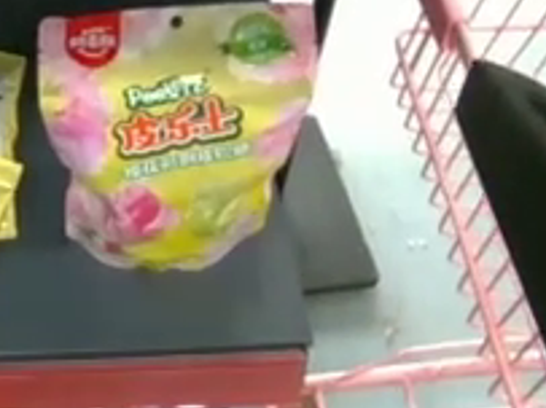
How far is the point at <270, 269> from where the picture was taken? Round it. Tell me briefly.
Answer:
Estimated at 68 cm.
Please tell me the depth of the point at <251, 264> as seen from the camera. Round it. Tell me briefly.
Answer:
Looks like 67 cm.
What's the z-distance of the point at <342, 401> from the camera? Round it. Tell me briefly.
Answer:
Roughly 115 cm.
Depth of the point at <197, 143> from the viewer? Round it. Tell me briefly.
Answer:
57 cm.
